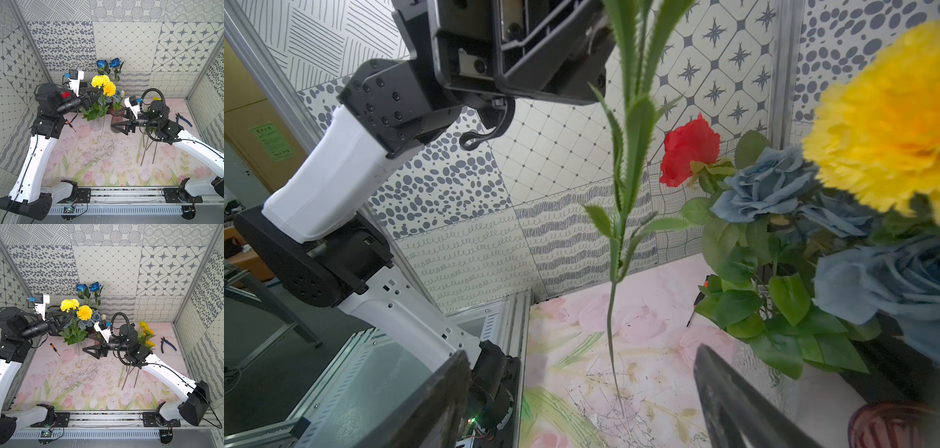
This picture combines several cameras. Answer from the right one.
Input: Which way should the end effector shift to line up with the red flower @ column 688, row 151, left or right?
Output: right
Input: Is the gripper going to be short of the red flower @ column 688, row 151 even after moving 19 cm in the direction it points? True or false?
Output: true
Input: Robot, how far up or down in your own frame do you need to shift to line up with the red flower @ column 688, row 151, in cm?
Output: up 2.1 cm
